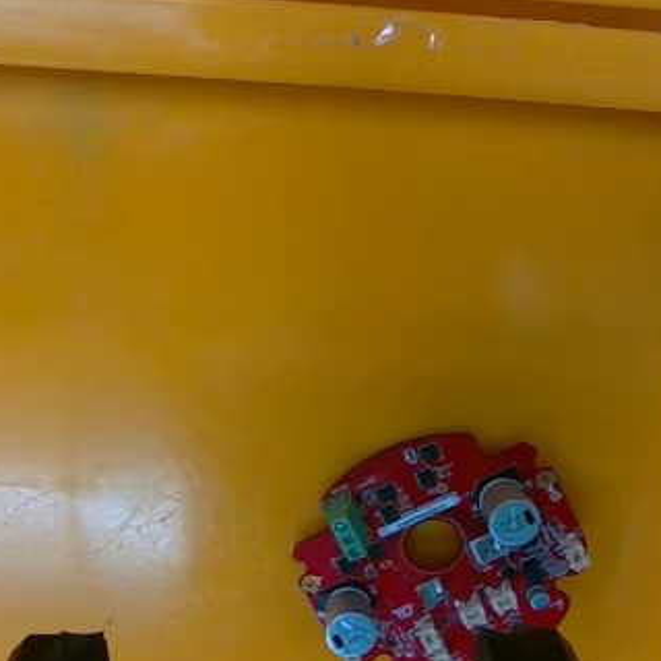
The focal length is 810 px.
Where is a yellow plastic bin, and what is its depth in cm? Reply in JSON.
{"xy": [172, 98], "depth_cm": 21.5}
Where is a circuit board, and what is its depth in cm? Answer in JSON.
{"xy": [505, 544], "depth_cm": 24.8}
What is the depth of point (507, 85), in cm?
15.7
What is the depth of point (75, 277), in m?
0.231
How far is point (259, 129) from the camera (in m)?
0.220
